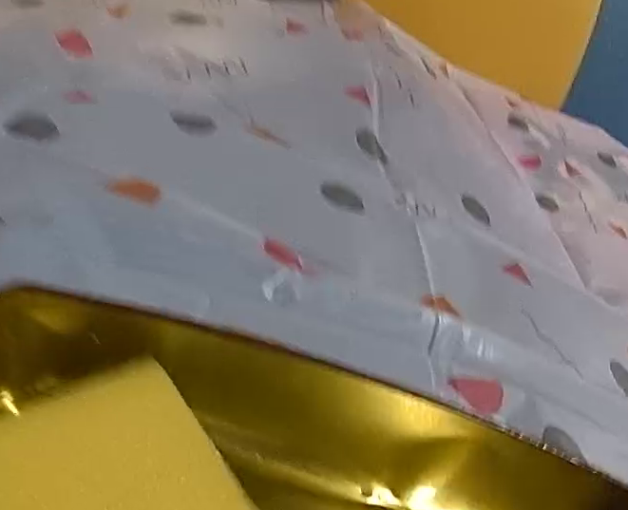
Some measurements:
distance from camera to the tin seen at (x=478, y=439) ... 180 millimetres.
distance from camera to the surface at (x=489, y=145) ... 710 millimetres.
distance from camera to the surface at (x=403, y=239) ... 342 millimetres.
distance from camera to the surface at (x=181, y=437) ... 142 millimetres.
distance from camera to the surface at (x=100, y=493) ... 123 millimetres.
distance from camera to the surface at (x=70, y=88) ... 340 millimetres.
